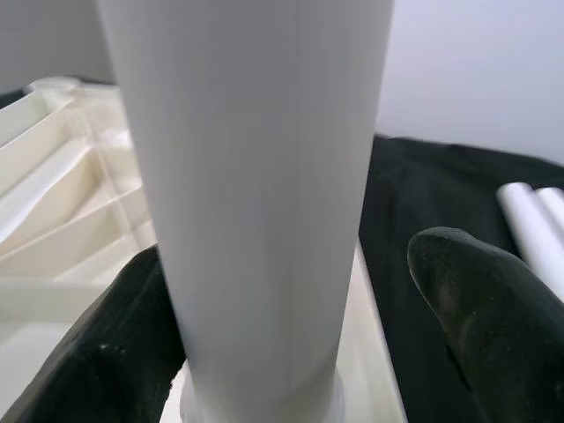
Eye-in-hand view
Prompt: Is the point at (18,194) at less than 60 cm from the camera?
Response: yes

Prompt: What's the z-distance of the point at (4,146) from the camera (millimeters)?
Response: roughly 284 mm

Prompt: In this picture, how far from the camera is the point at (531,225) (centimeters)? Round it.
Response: roughly 28 cm

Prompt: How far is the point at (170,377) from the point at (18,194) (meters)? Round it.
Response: roughly 0.27 m

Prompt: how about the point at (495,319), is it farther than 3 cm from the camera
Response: yes

